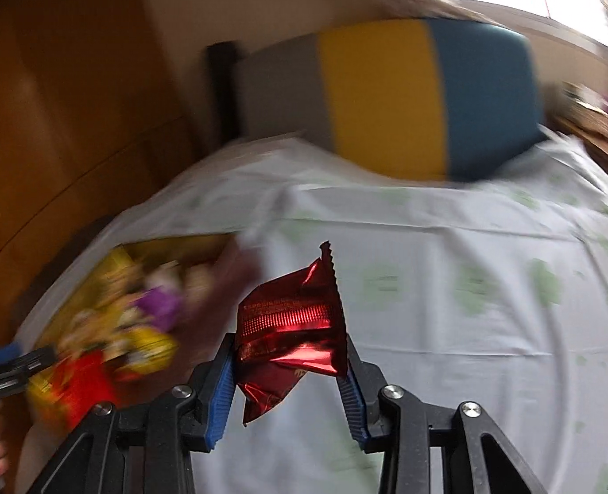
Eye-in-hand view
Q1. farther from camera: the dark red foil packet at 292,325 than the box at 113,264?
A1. No.

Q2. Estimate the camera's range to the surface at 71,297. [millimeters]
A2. 293 mm.

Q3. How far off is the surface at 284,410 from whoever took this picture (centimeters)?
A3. 17.6 cm.

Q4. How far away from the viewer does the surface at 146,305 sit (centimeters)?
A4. 25.4 cm.

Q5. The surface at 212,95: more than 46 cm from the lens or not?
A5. Yes.

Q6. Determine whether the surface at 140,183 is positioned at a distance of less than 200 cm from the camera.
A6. Yes.

